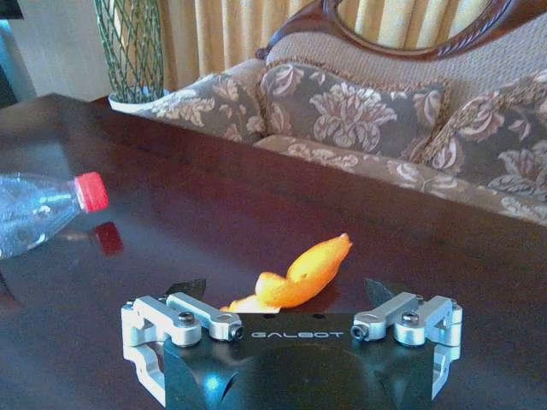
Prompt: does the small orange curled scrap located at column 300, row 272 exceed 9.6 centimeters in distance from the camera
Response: Yes

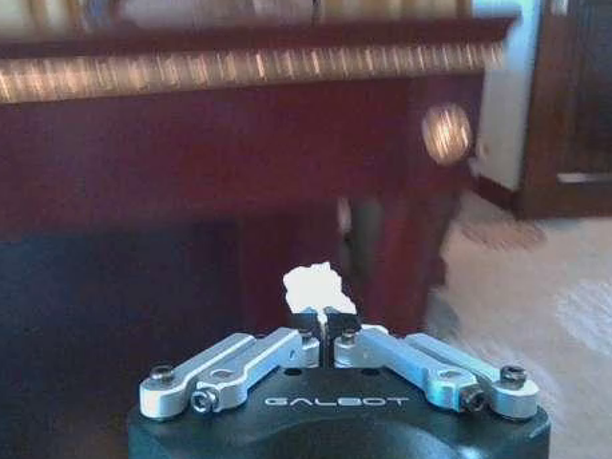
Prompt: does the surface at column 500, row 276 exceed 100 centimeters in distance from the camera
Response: Yes

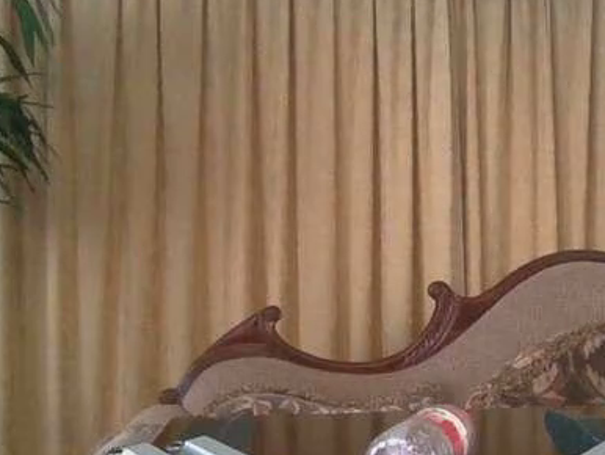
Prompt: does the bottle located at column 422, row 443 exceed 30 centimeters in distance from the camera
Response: Yes

